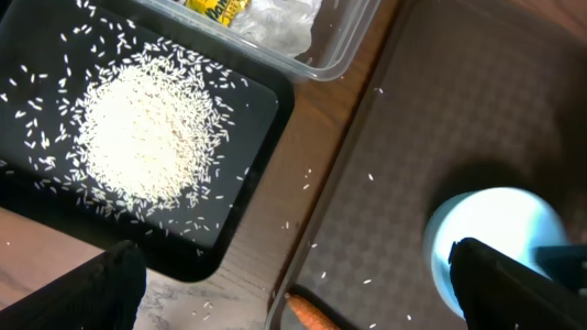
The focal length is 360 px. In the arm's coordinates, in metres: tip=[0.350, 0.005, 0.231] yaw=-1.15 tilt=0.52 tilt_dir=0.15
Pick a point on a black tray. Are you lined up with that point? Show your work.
Black tray: pixel (12, 9)
Going straight down, the gripper lands at: (255, 178)
Offset right in the image ~ -0.213 m
Offset up in the image ~ 0.147 m
Image right, in the arm's axes = (cos(yaw), sin(yaw)) = (cos(-1.15), sin(-1.15)) = (0.408, -0.913)
Image up, in the arm's axes = (-sin(yaw), cos(yaw)) = (0.913, 0.408)
Move = offset right * image right + offset up * image up = -0.213 * (0.408, -0.913) + 0.147 * (0.913, 0.408) = (0.047, 0.254) m
Goal = tip + move = (0.350, 0.005) + (0.047, 0.254) = (0.397, 0.259) m
Length of the move = sqrt(0.047**2 + 0.254**2) = 0.258 m
Lined up (within 0.02 m)? 0.258 >= 0.02, so no
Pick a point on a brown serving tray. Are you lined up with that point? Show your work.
Brown serving tray: pixel (494, 110)
Going straight down, the gripper lands at: (255, 178)
Offset right in the image ~ 0.242 m
Offset up in the image ~ 0.069 m
Image right, in the arm's axes = (cos(yaw), sin(yaw)) = (cos(-1.15), sin(-1.15)) = (0.408, -0.913)
Image up, in the arm's axes = (-sin(yaw), cos(yaw)) = (0.913, 0.408)
Move = offset right * image right + offset up * image up = 0.242 * (0.408, -0.913) + 0.069 * (0.913, 0.408) = (0.162, -0.193) m
Goal = tip + move = (0.350, 0.005) + (0.162, -0.193) = (0.512, -0.188) m
Length of the move = sqrt(0.162**2 + (-0.193)**2) = 0.252 m
Lined up (within 0.02 m)? 0.252 >= 0.02, so no
